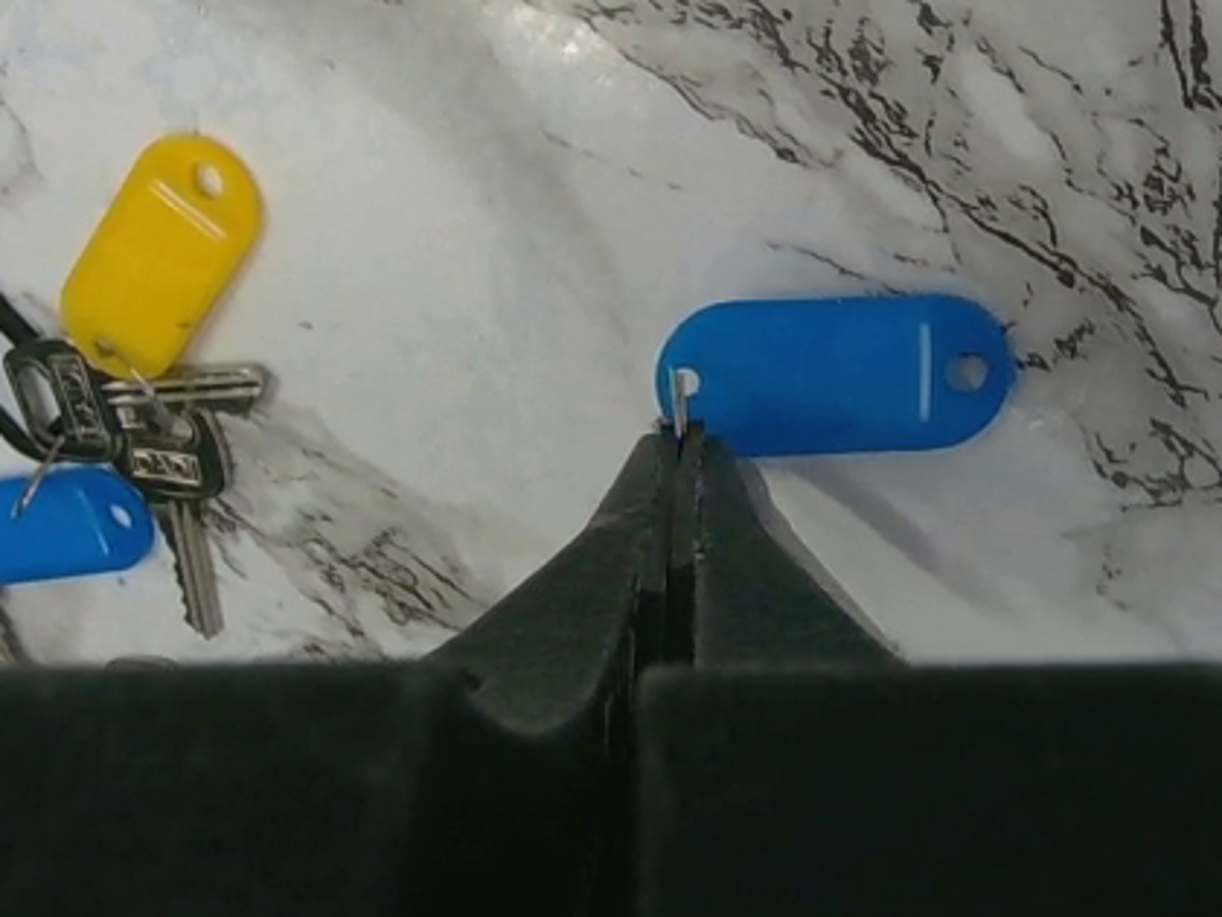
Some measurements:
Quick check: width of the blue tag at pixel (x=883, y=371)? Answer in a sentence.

I'd say 2.2 cm.

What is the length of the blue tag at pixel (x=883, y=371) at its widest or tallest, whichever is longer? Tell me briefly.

Looks like 5.1 cm.

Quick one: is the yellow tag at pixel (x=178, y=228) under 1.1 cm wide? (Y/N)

N.

